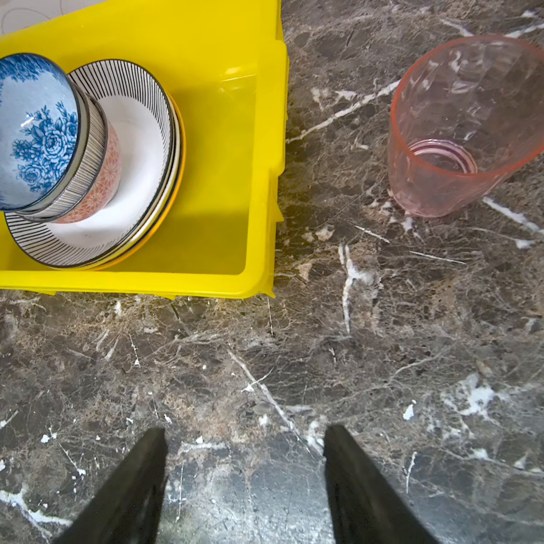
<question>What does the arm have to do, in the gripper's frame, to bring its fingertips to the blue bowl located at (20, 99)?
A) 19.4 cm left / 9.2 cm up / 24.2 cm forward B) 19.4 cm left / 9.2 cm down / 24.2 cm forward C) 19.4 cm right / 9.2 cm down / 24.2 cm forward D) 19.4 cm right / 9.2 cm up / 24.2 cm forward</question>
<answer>A) 19.4 cm left / 9.2 cm up / 24.2 cm forward</answer>
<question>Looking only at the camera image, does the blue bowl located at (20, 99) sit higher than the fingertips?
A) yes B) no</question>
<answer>A) yes</answer>
